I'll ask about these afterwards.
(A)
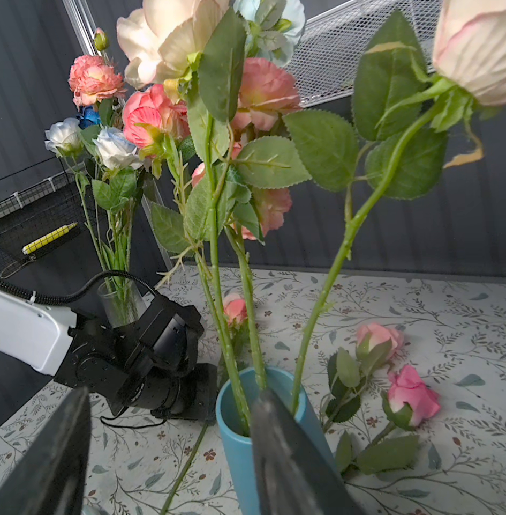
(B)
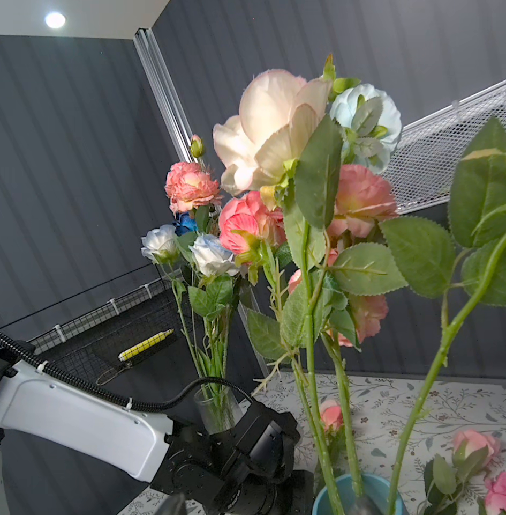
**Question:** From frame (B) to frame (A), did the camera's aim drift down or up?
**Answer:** down

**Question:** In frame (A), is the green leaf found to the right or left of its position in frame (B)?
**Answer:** left

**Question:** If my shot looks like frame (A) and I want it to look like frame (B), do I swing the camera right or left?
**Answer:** left

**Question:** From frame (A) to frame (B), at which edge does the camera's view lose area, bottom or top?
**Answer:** bottom

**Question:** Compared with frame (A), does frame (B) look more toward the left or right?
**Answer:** left

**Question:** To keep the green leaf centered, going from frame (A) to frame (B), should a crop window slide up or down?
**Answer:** down

